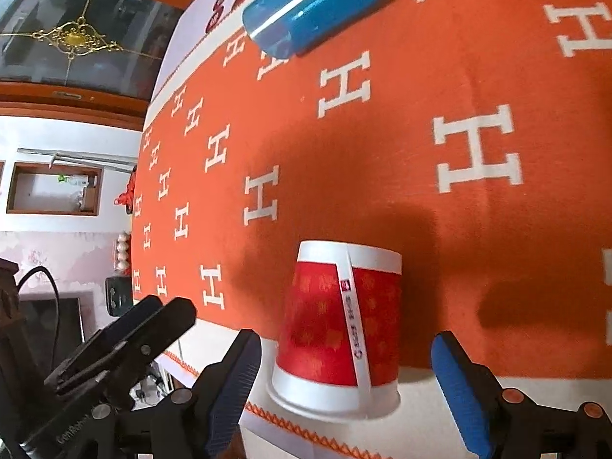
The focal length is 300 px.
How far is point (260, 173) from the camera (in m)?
0.25
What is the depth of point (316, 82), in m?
0.21
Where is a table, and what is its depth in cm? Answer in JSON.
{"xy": [585, 382], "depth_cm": 10.5}
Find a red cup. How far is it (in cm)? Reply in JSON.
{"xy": [340, 332], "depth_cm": 12.8}
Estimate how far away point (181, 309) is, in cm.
15.2
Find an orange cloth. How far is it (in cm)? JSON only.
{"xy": [504, 73], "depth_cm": 12.8}
